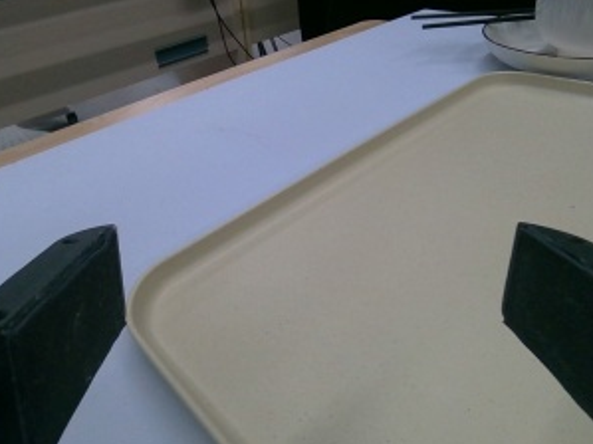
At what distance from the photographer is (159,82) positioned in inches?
56.79

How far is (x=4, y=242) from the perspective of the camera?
0.26 meters

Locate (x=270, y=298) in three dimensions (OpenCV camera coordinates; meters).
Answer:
(-0.013, 0.037, 0.206)

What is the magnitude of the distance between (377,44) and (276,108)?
0.678 ft

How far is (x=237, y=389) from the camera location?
0.17 metres

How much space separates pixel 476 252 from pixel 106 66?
1.38 meters

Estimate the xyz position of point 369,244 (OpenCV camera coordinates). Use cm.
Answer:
(3.8, 1.2, 23.2)

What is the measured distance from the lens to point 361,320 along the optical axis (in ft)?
0.63

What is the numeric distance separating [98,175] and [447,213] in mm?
248

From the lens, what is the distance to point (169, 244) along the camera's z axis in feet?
0.81

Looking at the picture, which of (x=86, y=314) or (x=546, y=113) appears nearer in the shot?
(x=86, y=314)

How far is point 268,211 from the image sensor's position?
0.25m

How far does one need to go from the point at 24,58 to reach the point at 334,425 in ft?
4.48

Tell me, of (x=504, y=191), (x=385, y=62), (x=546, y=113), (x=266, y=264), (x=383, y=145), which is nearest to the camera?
(x=266, y=264)

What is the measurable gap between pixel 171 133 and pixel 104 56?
1126 millimetres

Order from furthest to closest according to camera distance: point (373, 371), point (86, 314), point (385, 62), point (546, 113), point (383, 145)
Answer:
point (385, 62)
point (546, 113)
point (383, 145)
point (373, 371)
point (86, 314)

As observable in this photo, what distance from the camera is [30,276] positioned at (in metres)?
0.07

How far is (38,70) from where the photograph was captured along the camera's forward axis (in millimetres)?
1183

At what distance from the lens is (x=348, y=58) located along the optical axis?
495 mm

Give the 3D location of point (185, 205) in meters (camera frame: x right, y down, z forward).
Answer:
(-0.073, -0.011, 0.277)

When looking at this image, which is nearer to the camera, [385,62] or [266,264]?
[266,264]

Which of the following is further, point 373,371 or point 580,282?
point 373,371
